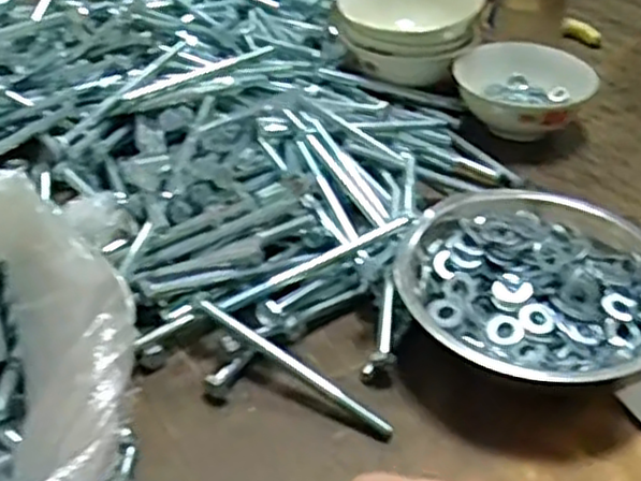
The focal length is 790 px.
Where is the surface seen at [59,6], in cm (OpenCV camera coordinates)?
(-27.0, -24.2, 82.4)

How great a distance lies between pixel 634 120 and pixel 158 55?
0.48 metres

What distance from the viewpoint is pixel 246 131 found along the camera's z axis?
26.33 inches

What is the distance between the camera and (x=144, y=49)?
30.72 inches

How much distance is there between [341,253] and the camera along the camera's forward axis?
57.9cm

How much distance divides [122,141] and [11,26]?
19.4 centimetres

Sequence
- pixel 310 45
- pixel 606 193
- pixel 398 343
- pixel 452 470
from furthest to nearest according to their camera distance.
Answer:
pixel 310 45 > pixel 606 193 > pixel 398 343 > pixel 452 470

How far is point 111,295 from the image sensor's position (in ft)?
1.33

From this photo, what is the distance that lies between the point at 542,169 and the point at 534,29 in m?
0.20

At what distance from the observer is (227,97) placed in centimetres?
72.7

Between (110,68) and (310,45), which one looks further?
(310,45)

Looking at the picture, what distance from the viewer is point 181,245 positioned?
22.90 inches

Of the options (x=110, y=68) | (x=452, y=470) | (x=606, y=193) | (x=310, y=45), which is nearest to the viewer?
(x=452, y=470)

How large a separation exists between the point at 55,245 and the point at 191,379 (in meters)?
0.17

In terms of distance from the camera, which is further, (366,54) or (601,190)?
(366,54)

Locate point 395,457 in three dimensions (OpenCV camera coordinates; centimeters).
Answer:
(4.5, 13.0, 47.6)

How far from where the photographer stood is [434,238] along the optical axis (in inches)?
22.56

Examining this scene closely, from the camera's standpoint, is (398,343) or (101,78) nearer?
(398,343)

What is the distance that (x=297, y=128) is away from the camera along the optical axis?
65.7 cm

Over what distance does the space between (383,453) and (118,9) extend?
53.1cm

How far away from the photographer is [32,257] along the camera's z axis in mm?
380

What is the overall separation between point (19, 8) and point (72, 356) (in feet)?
1.88

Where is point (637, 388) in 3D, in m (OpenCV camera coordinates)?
(0.206, 0.096, 0.510)
